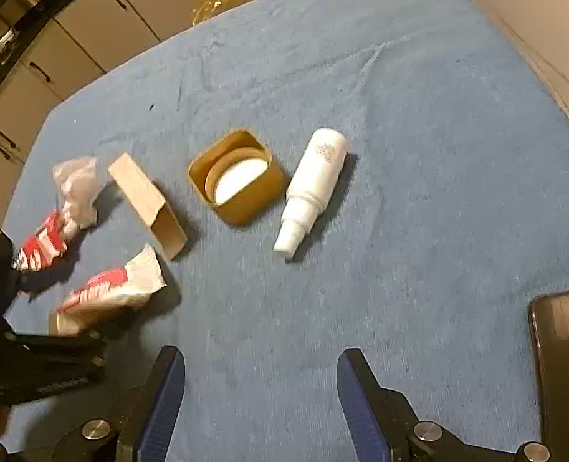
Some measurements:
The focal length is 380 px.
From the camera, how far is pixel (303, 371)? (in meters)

0.224

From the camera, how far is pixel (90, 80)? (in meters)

1.567

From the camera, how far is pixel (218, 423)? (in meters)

0.224

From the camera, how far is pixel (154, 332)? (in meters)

0.279

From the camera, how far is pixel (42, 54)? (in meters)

1.277

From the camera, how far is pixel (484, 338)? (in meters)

0.193

